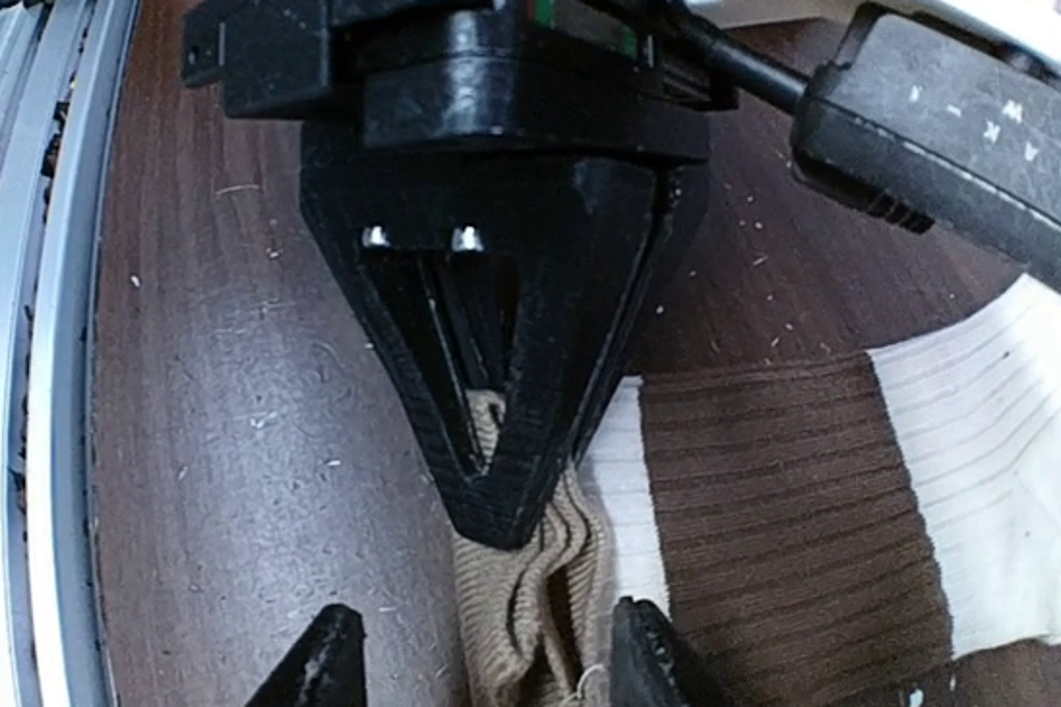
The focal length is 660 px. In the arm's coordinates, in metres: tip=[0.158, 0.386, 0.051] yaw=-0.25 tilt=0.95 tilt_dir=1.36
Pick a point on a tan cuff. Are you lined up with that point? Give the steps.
Tan cuff: pixel (527, 626)
Going straight down, the gripper lands at: (497, 636)
Offset right in the picture ≈ 0.006 m
Offset up in the picture ≈ 0.002 m
Picture right, in the arm's axes = (cos(yaw), sin(yaw)) = (cos(-0.25), sin(-0.25)) = (0.969, -0.247)
Picture up, in the arm's axes = (-sin(yaw), cos(yaw)) = (0.247, 0.969)
Move = offset right * picture right + offset up * picture up = 0.006 * (0.969, -0.247) + 0.002 * (0.247, 0.969) = (0.006, 0.000) m
Goal = tip + move = (0.158, 0.386) + (0.006, 0.000) = (0.164, 0.386) m
Distance to move = sqrt(0.006^2 + 0.000^2) = 0.006 m
Lined up (within 0.02 m)? 0.006 < 0.02, so yes
